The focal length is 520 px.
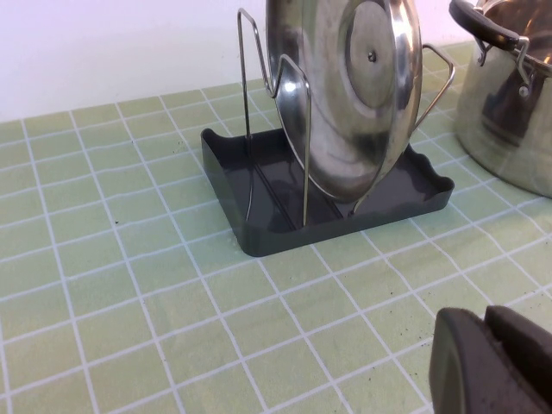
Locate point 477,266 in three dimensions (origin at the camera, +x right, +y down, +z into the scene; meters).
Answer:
(0.166, 0.043, 0.424)

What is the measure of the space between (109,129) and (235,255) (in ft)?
0.692

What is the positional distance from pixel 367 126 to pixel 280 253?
0.398ft

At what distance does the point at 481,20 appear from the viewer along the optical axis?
1.402 ft

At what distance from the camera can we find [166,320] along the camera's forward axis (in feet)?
1.208

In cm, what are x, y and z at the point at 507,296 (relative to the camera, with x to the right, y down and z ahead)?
(18.0, 6.3, 40.3)

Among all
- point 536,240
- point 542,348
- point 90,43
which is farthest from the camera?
point 90,43

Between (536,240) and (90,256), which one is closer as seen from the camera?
(90,256)

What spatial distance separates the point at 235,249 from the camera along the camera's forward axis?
0.421 meters

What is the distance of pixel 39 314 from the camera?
36.5cm

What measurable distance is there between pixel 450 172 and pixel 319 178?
146mm

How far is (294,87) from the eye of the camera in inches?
18.80

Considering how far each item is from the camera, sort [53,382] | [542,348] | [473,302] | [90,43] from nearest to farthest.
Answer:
[542,348]
[53,382]
[473,302]
[90,43]

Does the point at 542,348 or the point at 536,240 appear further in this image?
the point at 536,240

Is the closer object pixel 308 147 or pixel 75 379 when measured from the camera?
pixel 75 379

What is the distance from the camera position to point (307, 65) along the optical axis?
458 millimetres

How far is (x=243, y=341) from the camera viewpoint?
14.14 inches

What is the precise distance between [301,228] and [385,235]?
78mm

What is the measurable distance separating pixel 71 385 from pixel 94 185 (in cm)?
19.6

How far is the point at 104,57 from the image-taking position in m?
0.530

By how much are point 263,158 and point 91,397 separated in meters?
0.269

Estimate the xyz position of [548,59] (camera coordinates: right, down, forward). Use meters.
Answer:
(0.312, -0.175, 0.594)

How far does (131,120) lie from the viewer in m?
0.543
